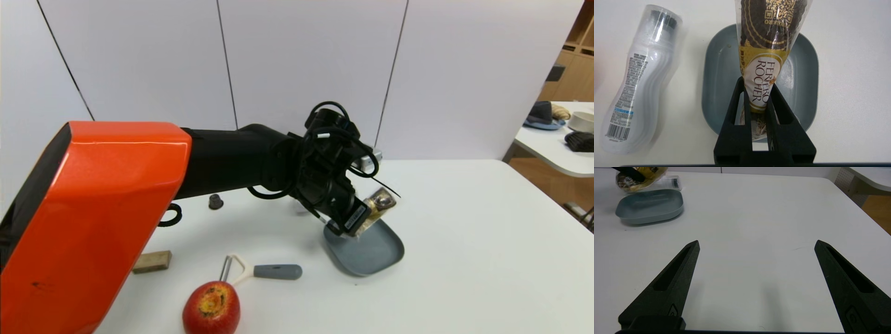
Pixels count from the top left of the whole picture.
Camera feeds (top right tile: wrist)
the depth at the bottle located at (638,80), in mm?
roughly 149 mm
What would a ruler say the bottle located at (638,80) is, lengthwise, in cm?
roughly 15.5 cm
